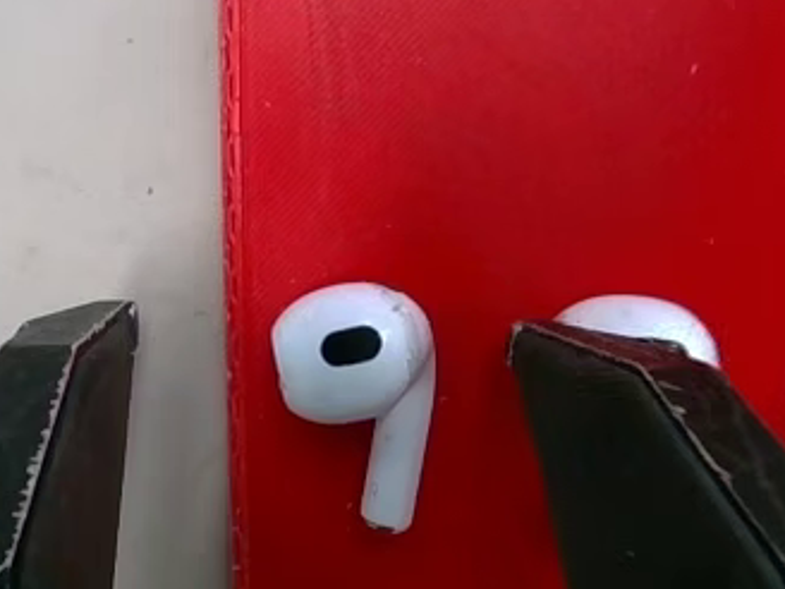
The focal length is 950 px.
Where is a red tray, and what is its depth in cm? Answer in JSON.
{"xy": [561, 51], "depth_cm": 10.5}
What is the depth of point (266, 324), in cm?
10.9
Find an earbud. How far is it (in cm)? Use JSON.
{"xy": [353, 345], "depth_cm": 10.1}
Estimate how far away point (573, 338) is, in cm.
9.3
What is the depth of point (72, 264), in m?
0.11
